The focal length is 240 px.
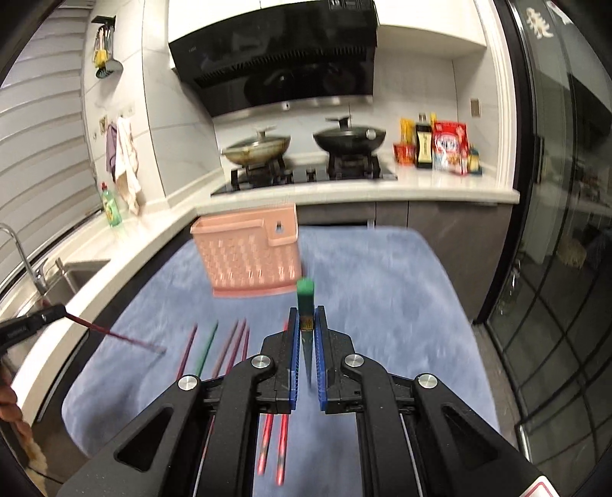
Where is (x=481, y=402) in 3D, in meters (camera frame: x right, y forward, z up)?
(0.224, 0.200, -0.188)

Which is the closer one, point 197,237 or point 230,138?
point 197,237

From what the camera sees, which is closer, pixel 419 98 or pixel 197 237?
pixel 197 237

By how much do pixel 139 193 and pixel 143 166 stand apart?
126mm

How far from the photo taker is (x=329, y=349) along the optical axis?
8.1 cm

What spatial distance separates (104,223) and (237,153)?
30.58 inches

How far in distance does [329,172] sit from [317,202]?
0.238 metres

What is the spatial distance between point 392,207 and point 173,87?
110.3cm

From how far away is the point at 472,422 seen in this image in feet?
0.127

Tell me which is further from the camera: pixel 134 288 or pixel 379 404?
pixel 134 288

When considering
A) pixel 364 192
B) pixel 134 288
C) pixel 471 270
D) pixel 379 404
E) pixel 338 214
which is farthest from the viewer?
pixel 471 270

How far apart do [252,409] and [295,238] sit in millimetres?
352

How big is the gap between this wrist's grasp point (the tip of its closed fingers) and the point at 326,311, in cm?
26.6

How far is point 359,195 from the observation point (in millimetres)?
760

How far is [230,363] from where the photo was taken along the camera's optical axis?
307mm

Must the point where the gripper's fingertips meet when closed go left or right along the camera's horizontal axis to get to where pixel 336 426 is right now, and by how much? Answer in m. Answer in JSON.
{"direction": "right", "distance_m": 0.031}

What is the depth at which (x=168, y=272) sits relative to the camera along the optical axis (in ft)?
1.775

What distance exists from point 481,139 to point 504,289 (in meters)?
0.790

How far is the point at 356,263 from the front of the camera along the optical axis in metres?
0.495

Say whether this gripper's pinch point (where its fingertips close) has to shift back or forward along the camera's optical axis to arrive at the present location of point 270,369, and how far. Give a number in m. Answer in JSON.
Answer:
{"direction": "back", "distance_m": 0.061}

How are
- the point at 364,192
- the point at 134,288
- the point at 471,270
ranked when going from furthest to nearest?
the point at 471,270 > the point at 364,192 > the point at 134,288

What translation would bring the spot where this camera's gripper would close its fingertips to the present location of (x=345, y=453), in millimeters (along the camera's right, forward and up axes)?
(41, 61, -178)

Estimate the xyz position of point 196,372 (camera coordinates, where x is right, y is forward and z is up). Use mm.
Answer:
(-166, 294, -172)

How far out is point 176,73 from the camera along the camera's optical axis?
2.438 feet

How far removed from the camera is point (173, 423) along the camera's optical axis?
0.134 ft

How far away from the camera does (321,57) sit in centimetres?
78.7

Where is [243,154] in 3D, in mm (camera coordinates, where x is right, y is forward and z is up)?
(-266, 891, 423)
